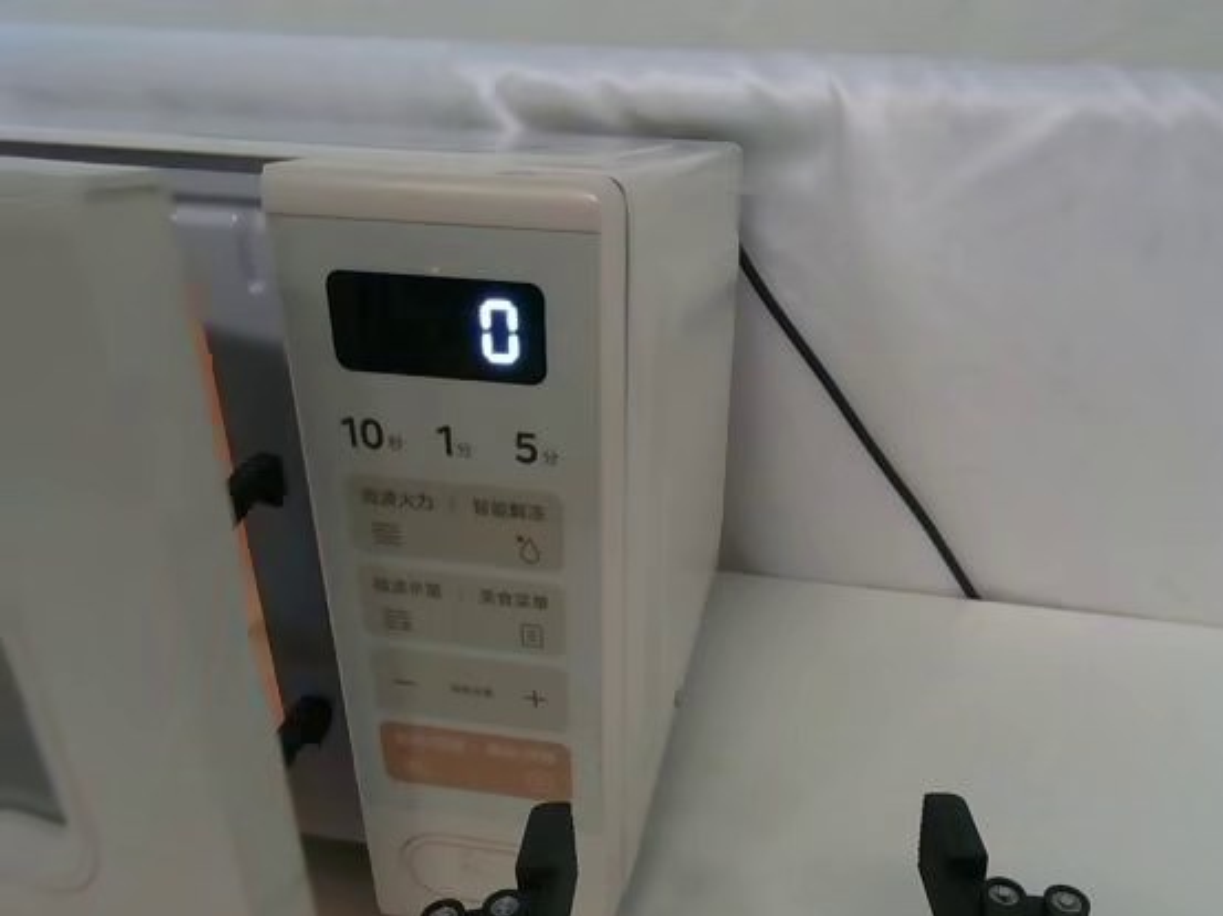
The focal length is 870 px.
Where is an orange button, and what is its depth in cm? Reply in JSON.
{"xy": [421, 753], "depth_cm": 26.4}
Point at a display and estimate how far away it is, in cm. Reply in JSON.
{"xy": [405, 326], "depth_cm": 20.5}
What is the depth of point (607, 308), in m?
0.199
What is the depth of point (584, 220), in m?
0.190
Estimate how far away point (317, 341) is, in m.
0.210
